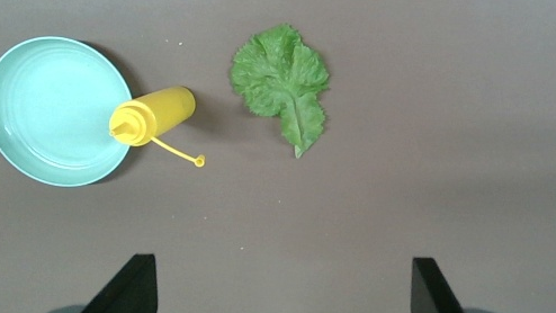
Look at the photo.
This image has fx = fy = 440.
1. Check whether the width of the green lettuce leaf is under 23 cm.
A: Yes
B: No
A
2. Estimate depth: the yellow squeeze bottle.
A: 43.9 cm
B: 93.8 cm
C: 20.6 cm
A
